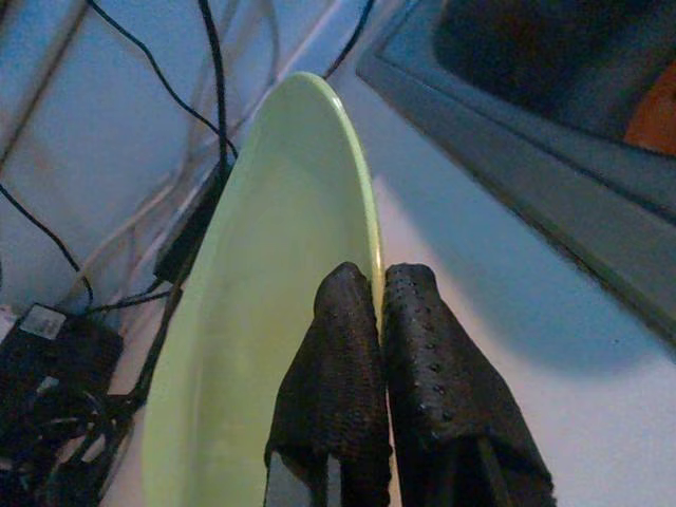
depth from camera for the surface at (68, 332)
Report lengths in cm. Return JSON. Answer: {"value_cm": 46.5}
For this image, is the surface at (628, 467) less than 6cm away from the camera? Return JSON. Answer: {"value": false}
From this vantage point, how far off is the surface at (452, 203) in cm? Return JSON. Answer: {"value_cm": 17.6}
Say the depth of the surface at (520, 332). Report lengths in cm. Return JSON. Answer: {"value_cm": 12.4}
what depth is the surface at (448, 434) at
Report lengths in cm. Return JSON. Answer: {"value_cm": 5.6}
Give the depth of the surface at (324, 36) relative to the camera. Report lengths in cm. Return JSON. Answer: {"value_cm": 39.5}
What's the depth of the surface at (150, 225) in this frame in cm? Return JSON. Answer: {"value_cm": 46.6}
